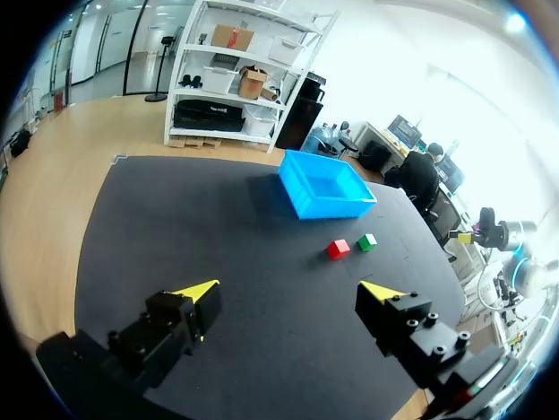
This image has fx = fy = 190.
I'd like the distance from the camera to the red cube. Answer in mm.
351 mm

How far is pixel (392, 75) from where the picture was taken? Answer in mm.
1908 mm

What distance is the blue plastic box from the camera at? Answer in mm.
422 mm

